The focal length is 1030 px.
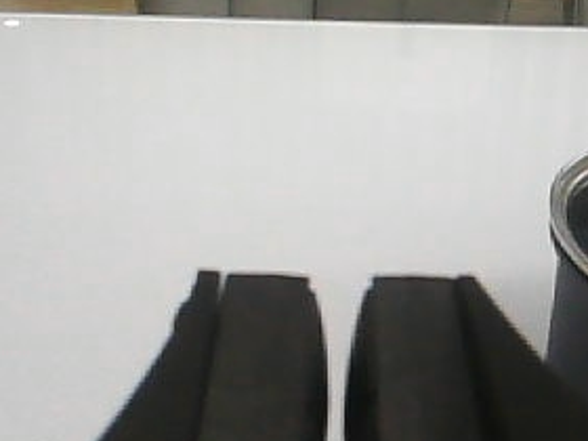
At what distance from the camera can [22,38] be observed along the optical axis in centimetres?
80.4

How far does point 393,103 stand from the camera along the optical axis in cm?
71.3

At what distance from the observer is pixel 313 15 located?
1348 mm

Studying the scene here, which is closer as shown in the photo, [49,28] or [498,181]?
[498,181]

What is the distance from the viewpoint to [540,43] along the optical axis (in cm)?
84.6

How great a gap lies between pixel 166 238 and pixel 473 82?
1.035 feet

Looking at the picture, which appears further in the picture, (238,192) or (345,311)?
(238,192)

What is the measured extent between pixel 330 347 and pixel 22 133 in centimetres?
29.2

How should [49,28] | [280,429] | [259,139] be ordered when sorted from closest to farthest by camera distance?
[280,429] → [259,139] → [49,28]

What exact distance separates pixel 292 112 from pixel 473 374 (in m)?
0.595

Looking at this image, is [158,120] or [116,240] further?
[158,120]

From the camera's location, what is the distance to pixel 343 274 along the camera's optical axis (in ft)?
1.676

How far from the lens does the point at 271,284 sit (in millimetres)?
114

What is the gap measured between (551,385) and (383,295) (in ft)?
0.075

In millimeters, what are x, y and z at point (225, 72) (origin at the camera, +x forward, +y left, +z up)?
(756, 51, 109)

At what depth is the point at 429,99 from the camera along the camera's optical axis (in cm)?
72.3

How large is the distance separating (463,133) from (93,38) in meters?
0.316

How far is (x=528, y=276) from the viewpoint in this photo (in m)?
0.513

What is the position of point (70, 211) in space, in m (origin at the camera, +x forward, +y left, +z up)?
(0.558, 0.119, 0.006)

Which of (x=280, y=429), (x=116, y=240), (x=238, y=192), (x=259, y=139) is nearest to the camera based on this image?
(x=280, y=429)

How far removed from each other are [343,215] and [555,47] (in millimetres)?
361

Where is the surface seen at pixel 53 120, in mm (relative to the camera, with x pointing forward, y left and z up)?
(666, 154, 64)

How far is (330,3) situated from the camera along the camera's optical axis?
4.394 ft
